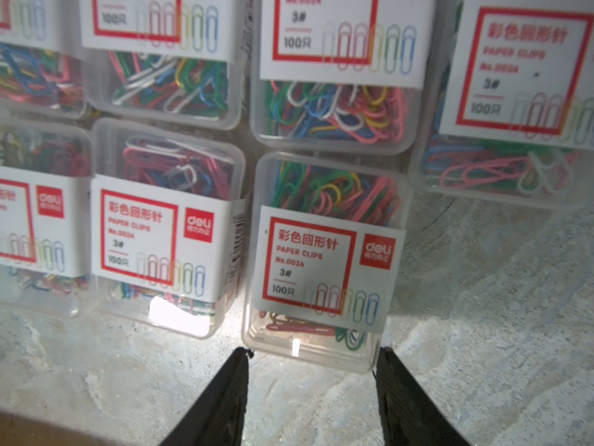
Estimate the camera's range to the spot at pixel 100,290. Answer: 4.0 inches
Any idea how far the spot at pixel 100,290 is from the spot at pixel 552,313? Answer: 7.2 inches
Estimate the distance that separates the spot at pixel 334,209 and the spot at pixel 185,19. Answer: 2.7 inches
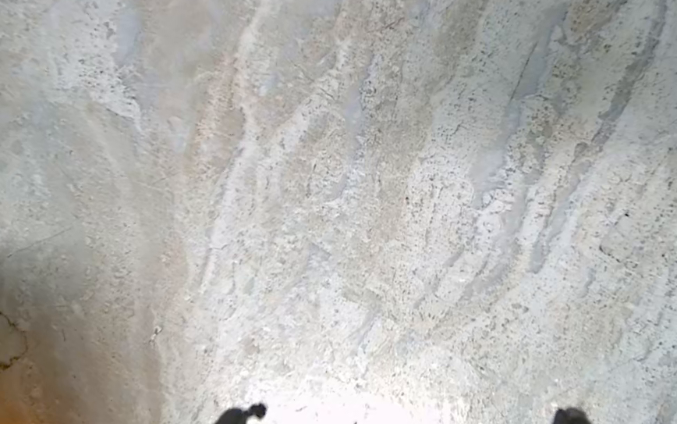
Estimate the camera's range to the spot at pixel 529,55. Answer: 6.4 inches
Any idea how far the spot at pixel 653,74 is from the spot at pixel 529,55? Answer: 1.6 inches
Estimate the distance that separates the spot at pixel 78,185 and the spot at pixel 98,293. Answer: 1.5 inches
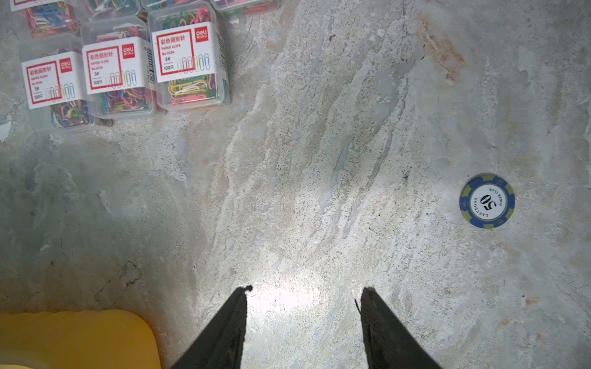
Estimate the camera's range to the spot at pixel 495,222. Answer: 6.6 inches
Any idea how far the spot at pixel 495,222 is from the spot at pixel 189,109? Answer: 10.7 inches
Estimate the distance that separates the spot at pixel 266,343 and the spot at pixel 391,340. Answer: 6.5 inches
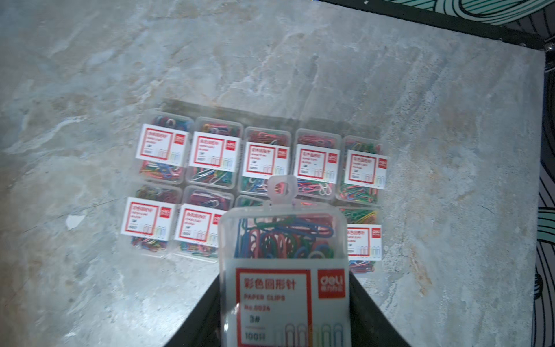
Estimate the camera's range to the spot at pixel 176,156. Answer: 8.2 inches
Any idea how far the spot at pixel 466,121 is from the spot at pixel 91,79? Answer: 18.7 inches
Estimate the distance that separates the spot at pixel 207,306 and the spot at pixel 507,227. Answer: 14.3 inches
